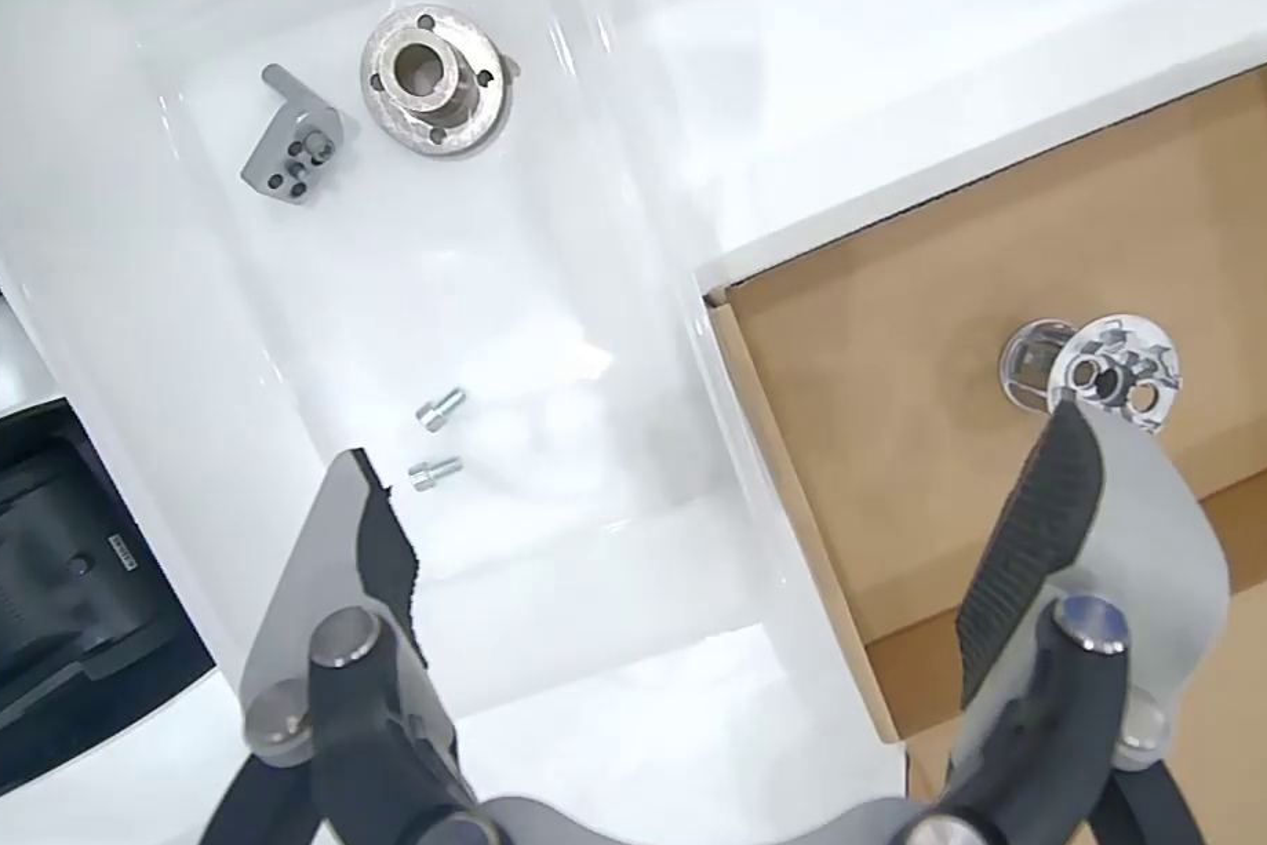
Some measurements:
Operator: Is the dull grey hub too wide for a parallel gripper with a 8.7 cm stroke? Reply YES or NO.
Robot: NO.
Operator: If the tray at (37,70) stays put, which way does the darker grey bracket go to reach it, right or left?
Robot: Left.
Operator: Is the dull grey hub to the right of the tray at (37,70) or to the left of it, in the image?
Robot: Right.
